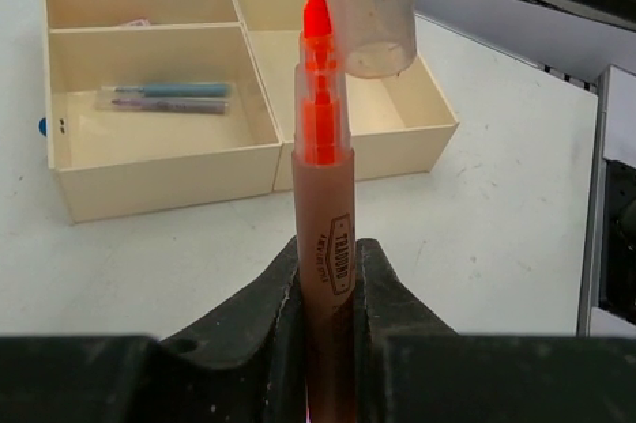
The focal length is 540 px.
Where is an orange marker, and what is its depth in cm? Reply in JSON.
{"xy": [324, 215], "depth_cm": 9.4}
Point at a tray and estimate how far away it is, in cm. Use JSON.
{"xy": [161, 185], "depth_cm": 41.7}
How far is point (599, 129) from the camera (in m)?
0.655
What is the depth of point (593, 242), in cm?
53.8
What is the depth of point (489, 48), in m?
0.710
